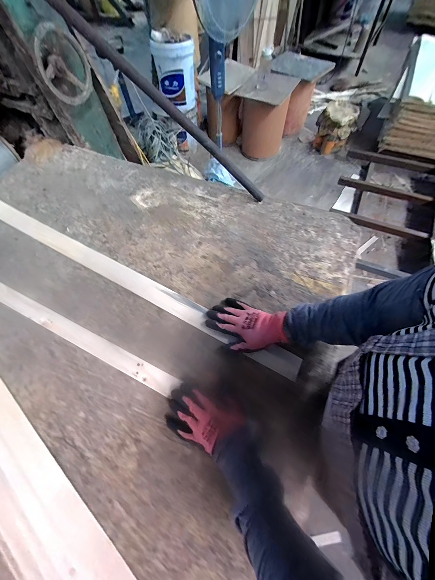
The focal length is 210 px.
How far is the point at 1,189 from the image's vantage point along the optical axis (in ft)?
2.386

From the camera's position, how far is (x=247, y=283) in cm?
54.3

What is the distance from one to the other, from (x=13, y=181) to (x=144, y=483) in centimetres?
101.4

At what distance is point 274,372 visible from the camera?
457 mm

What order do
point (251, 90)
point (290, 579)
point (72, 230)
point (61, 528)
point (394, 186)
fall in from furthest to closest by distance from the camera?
point (394, 186)
point (251, 90)
point (72, 230)
point (61, 528)
point (290, 579)

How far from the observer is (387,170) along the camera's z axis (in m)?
1.935

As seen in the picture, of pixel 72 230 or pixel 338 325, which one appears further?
pixel 72 230

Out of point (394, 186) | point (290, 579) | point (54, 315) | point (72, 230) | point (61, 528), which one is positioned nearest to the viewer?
point (290, 579)

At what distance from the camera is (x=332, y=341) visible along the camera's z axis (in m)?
0.409

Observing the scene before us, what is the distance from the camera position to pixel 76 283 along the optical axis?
0.557m

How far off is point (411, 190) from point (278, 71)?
4.909 feet

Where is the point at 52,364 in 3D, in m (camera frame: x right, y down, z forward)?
(-0.372, 0.168, 0.476)

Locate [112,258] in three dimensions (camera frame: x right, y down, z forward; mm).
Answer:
(-294, -87, 589)

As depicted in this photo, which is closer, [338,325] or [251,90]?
[338,325]

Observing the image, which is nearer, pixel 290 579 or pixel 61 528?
pixel 290 579

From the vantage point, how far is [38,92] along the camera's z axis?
71.3 cm

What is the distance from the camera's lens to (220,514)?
363 millimetres

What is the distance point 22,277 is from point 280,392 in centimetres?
71.7

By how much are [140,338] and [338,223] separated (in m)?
0.632

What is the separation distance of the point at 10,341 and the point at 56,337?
0.350ft

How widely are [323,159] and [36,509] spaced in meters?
2.718

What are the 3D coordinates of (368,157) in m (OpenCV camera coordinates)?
(1.442, -1.264, 2.009)

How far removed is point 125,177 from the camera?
73.4 cm
